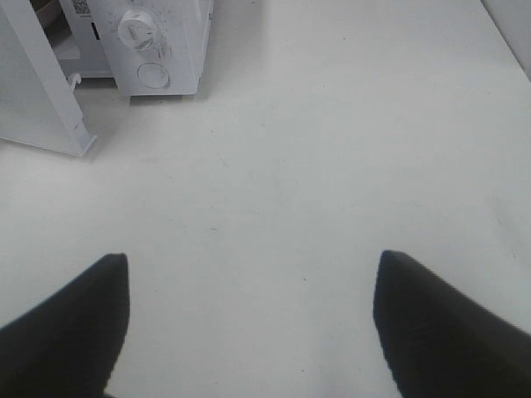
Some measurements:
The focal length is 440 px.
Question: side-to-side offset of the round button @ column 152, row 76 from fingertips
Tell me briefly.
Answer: From here, 10.4 cm left.

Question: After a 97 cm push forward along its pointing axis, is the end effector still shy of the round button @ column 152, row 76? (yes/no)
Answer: No

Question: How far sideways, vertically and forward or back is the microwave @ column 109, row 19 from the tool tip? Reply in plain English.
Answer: 13.5 cm left, 5.4 cm up and 37.2 cm forward in the hand's frame.

